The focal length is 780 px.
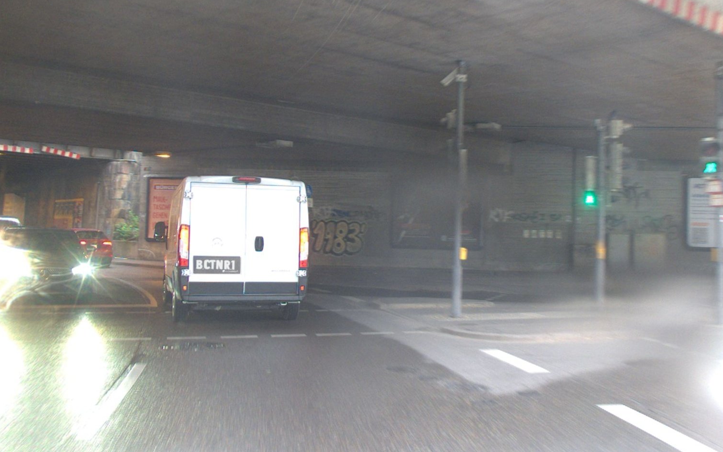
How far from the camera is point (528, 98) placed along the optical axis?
17.2 meters

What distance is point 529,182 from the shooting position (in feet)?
102

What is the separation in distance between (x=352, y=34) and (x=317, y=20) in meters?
0.90

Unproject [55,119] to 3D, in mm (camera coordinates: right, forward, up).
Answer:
(-8866, 22705, 2943)

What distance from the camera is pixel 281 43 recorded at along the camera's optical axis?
41.9 ft

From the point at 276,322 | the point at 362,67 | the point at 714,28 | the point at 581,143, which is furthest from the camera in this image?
the point at 581,143

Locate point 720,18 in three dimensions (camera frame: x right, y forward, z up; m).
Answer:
(5.04, 10.72, 2.78)

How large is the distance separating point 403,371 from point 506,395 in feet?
4.55

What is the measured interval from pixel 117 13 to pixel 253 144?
16.2 metres

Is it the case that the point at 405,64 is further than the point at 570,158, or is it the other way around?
the point at 570,158

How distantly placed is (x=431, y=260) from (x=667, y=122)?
13.6 m

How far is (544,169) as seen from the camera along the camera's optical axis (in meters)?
30.9

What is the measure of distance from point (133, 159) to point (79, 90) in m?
18.0

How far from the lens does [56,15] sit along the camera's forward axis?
460 inches

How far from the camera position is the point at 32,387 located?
7.13 m

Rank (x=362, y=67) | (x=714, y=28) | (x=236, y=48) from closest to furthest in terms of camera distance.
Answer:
(x=714, y=28)
(x=236, y=48)
(x=362, y=67)

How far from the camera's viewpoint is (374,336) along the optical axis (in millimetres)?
10688

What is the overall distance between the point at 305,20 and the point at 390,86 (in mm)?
5193

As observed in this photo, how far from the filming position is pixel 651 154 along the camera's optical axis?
28.3 meters

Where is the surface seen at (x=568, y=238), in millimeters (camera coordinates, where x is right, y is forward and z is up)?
(8242, 30673, -473)

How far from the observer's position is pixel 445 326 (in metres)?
11.6

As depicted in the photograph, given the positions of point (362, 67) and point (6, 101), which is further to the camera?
point (6, 101)

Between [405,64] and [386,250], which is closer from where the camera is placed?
[405,64]
